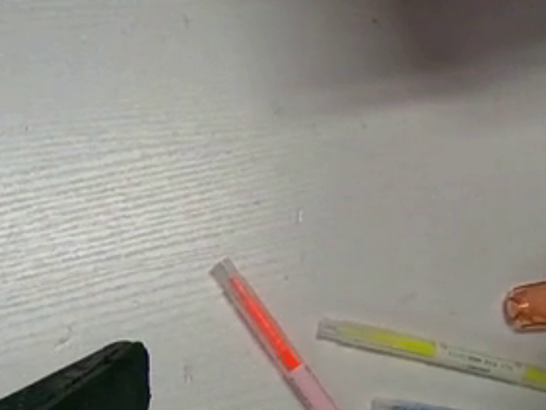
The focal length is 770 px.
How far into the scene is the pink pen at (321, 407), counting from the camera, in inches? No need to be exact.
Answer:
12 inches
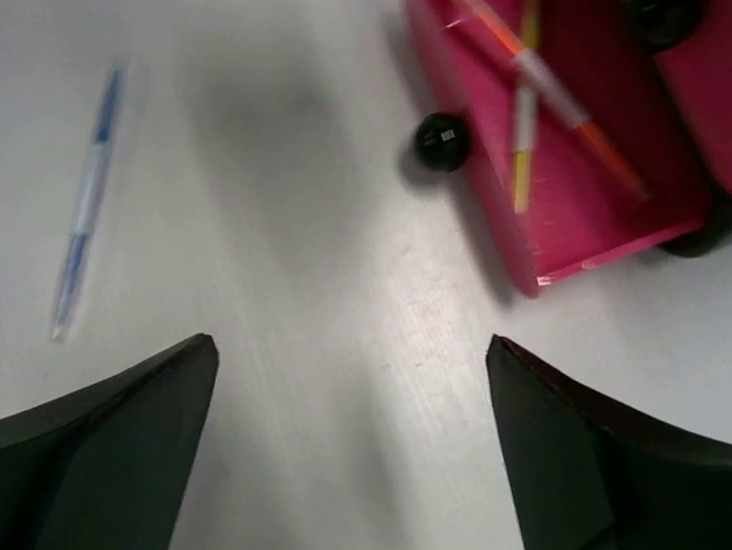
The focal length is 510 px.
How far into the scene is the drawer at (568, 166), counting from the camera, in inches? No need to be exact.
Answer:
11 inches
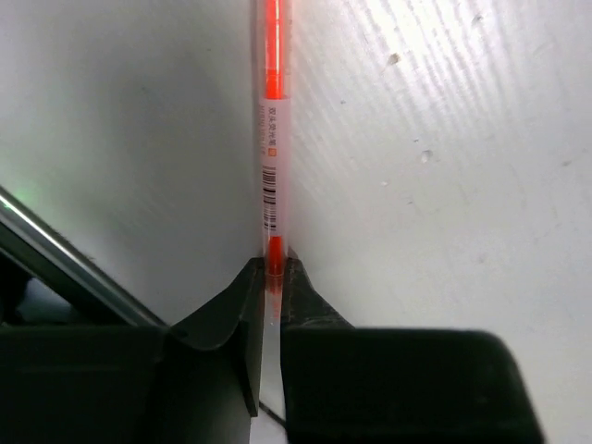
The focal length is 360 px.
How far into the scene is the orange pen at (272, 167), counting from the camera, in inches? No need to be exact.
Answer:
5 inches
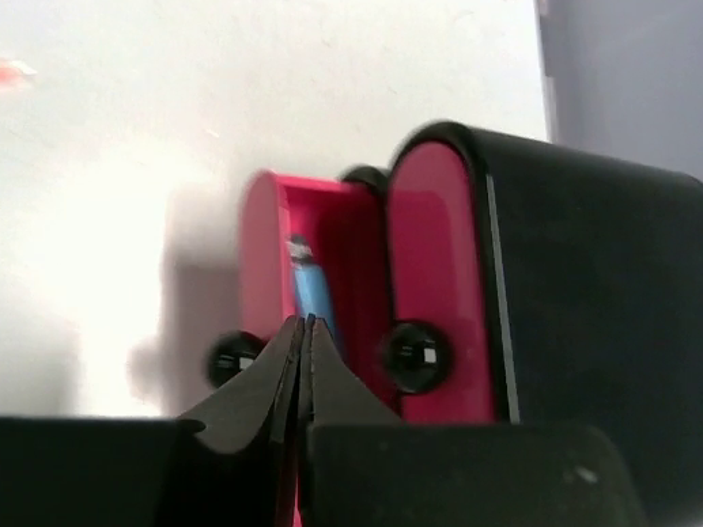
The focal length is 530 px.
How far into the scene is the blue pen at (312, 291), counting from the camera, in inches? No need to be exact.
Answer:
11 inches
